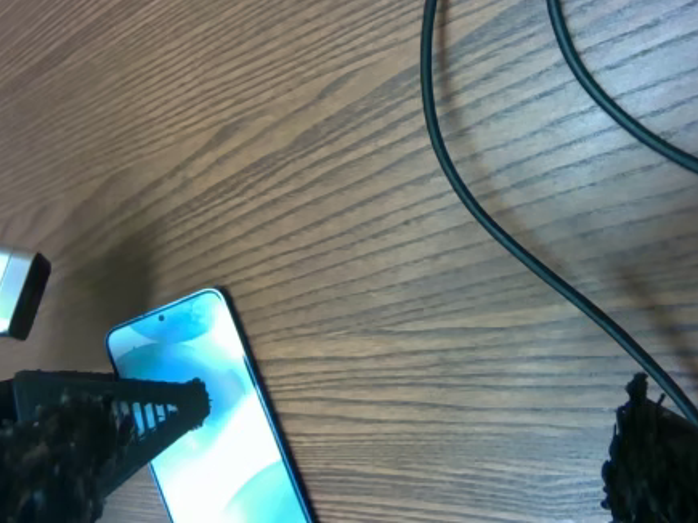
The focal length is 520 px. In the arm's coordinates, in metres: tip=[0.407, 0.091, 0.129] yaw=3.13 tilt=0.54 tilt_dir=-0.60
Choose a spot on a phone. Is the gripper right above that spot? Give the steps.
Phone: pixel (223, 474)
Going straight down, the gripper lands at: (516, 275)
Offset right in the image ≈ -0.160 m
Offset up in the image ≈ -0.134 m
Image right, in the arm's axes = (cos(yaw), sin(yaw)) = (cos(3.13), sin(3.13)) = (-1.000, 0.012)
Image up, in the arm's axes = (-sin(yaw), cos(yaw)) = (-0.012, -1.000)
Move = offset right · image right + offset up · image up = -0.160 · (-1.000, 0.012) + (-0.134) · (-0.012, -1.000) = (0.162, 0.132) m
Goal = tip + move = (0.407, 0.091) + (0.162, 0.132) = (0.569, 0.223) m
Distance to move = √(0.162² + 0.132²) = 0.209 m
Lined up (within 0.02 m)? 0.209 ≥ 0.02, so no
